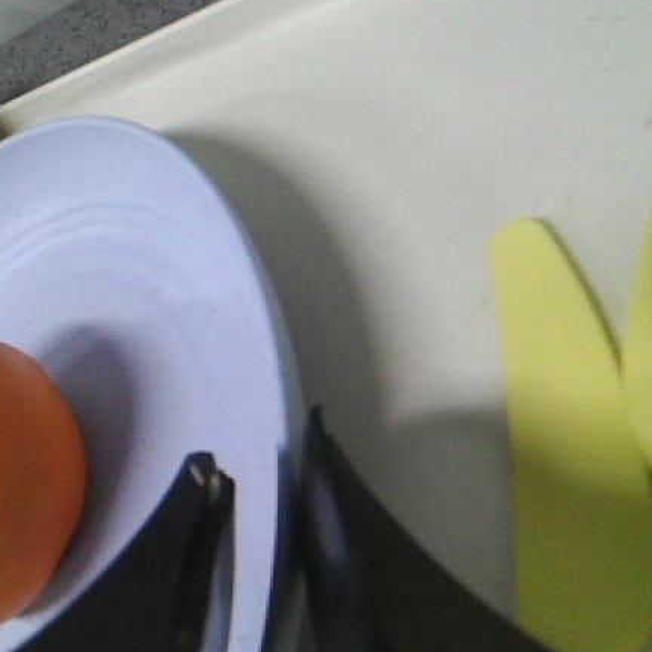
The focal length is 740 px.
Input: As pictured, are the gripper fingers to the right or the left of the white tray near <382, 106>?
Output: Left.
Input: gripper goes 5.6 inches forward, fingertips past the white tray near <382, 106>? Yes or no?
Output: Yes.
